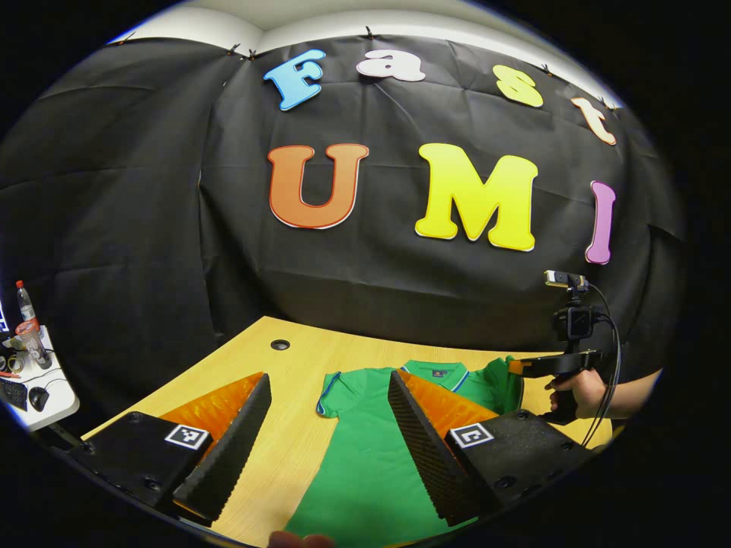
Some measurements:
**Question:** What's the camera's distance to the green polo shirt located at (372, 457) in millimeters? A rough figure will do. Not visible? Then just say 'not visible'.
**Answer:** 277 millimeters

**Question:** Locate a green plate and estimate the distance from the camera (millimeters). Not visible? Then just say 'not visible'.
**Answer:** not visible

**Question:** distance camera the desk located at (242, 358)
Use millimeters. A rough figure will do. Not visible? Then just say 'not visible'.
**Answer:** 497 millimeters

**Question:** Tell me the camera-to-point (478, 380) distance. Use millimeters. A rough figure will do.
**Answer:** 488 millimeters

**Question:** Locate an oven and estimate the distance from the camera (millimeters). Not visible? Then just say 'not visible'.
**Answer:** not visible

